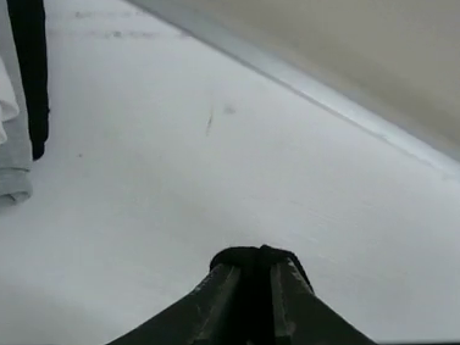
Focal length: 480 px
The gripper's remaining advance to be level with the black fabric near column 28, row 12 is 219 millimetres.
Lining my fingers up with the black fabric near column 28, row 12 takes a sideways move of 155 millimetres to the left.
